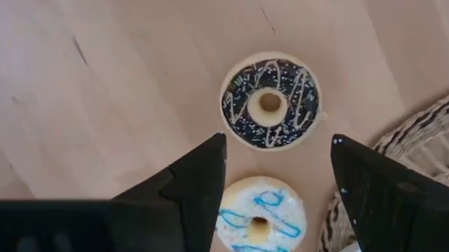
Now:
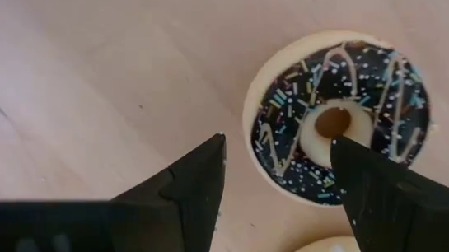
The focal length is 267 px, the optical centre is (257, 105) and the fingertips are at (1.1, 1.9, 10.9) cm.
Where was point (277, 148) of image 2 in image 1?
[234, 107]
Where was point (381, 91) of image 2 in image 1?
[292, 87]
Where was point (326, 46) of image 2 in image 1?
[268, 59]
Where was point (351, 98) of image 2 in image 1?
[276, 88]
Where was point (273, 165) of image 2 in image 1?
[230, 117]
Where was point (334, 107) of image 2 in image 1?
[270, 92]
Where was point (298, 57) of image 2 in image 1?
[254, 61]
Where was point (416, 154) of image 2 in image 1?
[308, 126]
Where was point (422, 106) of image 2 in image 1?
[312, 100]
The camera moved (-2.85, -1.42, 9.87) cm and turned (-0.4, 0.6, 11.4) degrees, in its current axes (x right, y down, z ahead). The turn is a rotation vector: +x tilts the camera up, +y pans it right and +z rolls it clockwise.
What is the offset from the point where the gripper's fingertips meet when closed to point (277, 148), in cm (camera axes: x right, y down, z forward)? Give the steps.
In image 1: (234, 107)
Lens distortion: small
Without the rotation = (234, 107) rotated by (0.4, -0.6, -11.4) degrees = (232, 110)
Disparity in x = 232 - 277 = -45 px
Pixels from centre = 232 - 257 = -25 px
Depth = (focal length * move right - pixels from centre * move ahead) / disparity = (267 * (-2.85) - (-25) * 9.87) / (-45) = (-760.95 - (-246.75)) / (-45) = -514.2 / (-45) = 11.4 cm
Right of the camera = (x - centre x) * depth / focal length = (277 - 257) * 11.4 / 267 = 0.9 cm
Down from the camera = (y - centre y) * depth / focal length = (148 - 105) * 11.4 / 267 = 1.8 cm
Offset = (right, down, depth) - fingertips = (0.9, 1.8, 11.4) - (1.1, 1.9, 10.9) = (-0.2, -0.1, 0.5) cm
Between the fingers? yes
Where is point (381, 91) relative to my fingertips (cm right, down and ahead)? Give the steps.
In image 1: (292, 87)
Lens distortion: small
Without the rotation = (292, 87) rotated by (0.4, -0.6, -11.4) degrees = (285, 79)
Disparity in x = 285 - 381 = -96 px
Pixels from centre = 285 - 257 = 28 px
Depth = (focal length * move right - pixels from centre * move ahead) / disparity = (267 * (-2.85) - 28 * 9.87) / (-96) = (-760.95 - 276.36) / (-96) = -1037.31 / (-96) = 10.8 cm
Right of the camera = (x - centre x) * depth / focal length = (381 - 257) * 10.8 / 267 = 5.0 cm
Down from the camera = (y - centre y) * depth / focal length = (91 - 105) * 10.8 / 267 = -0.6 cm
Offset = (right, down, depth) - fingertips = (5.0, -0.6, 10.8) - (1.1, 1.9, 10.9) = (3.9, -2.5, -0.1) cm
Between the fingers? no
